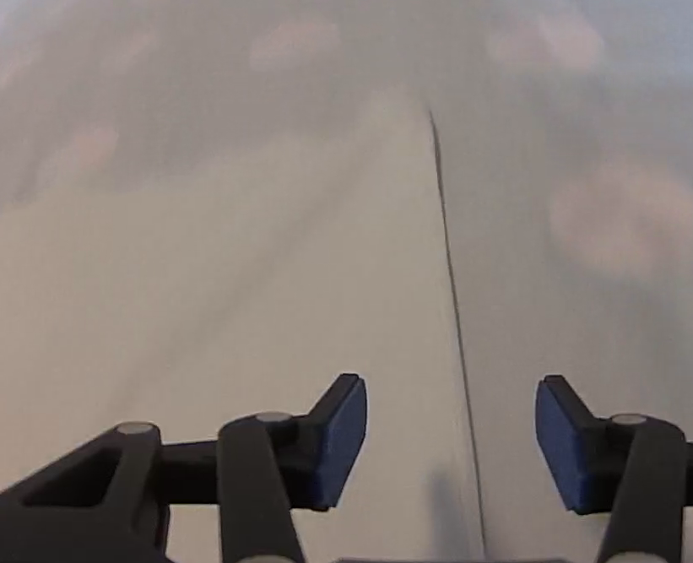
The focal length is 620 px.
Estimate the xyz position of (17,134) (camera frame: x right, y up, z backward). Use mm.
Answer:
(-283, 116, -475)

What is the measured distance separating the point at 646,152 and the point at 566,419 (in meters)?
0.221

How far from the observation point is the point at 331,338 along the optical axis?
25.6cm

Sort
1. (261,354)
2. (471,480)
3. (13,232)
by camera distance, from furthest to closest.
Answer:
1. (13,232)
2. (261,354)
3. (471,480)

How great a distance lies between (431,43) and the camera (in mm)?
385

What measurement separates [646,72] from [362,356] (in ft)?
0.745

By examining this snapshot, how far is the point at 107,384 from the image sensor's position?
0.275 meters

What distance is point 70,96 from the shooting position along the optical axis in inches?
19.23

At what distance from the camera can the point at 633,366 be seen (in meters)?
0.212

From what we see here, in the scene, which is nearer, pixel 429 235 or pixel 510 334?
pixel 510 334

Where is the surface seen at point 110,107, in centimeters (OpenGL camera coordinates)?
(-18.4, 12.8, -45.0)

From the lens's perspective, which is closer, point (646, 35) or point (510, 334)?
point (510, 334)

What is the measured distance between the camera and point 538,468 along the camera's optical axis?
0.657 feet

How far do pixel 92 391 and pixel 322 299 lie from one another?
4.60 inches

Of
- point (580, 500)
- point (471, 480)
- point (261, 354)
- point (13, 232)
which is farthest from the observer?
point (13, 232)

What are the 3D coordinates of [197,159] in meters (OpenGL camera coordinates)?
(-0.091, 0.071, -0.369)

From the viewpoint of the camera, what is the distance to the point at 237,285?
290 mm

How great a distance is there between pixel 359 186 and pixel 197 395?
0.417 ft

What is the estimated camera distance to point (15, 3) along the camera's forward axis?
79.0 centimetres

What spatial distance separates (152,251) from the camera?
1.064 ft

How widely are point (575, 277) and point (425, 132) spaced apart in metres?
0.123

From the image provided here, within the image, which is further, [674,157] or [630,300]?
[674,157]
